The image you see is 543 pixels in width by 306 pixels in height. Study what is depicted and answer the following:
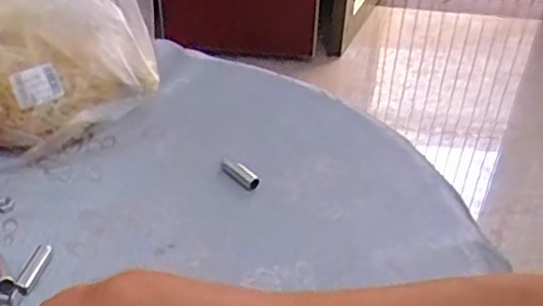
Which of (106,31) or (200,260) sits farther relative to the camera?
(106,31)

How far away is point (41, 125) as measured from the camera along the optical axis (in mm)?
529

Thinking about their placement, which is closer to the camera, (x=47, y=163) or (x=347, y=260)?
(x=347, y=260)

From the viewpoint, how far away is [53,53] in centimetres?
54.5

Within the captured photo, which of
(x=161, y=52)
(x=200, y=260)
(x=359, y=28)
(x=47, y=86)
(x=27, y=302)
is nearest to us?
(x=27, y=302)

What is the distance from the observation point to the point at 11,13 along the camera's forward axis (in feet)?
1.722

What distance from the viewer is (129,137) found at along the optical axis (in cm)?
57.3

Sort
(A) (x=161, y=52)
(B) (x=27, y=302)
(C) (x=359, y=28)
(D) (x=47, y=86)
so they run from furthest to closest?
(C) (x=359, y=28) > (A) (x=161, y=52) > (D) (x=47, y=86) > (B) (x=27, y=302)

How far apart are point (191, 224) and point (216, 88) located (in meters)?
0.210

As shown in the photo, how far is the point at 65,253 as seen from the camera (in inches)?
17.99

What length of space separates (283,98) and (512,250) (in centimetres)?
125.0

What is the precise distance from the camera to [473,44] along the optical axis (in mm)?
2815

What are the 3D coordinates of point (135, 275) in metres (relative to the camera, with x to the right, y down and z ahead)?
(-0.068, 0.061, 0.312)

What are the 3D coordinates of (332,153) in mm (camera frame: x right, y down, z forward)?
(53, 1, 560)

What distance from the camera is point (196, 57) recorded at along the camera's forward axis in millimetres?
691

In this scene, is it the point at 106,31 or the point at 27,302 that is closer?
the point at 27,302

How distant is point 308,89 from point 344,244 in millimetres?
223

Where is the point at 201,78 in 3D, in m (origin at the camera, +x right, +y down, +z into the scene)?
(-0.073, -0.078, 0.668)

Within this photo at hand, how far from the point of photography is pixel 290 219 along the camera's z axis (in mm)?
502

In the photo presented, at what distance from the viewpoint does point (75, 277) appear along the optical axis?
0.441 metres

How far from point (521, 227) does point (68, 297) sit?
5.284ft

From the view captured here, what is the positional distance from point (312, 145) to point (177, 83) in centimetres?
17.2

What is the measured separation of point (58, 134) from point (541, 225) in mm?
1505
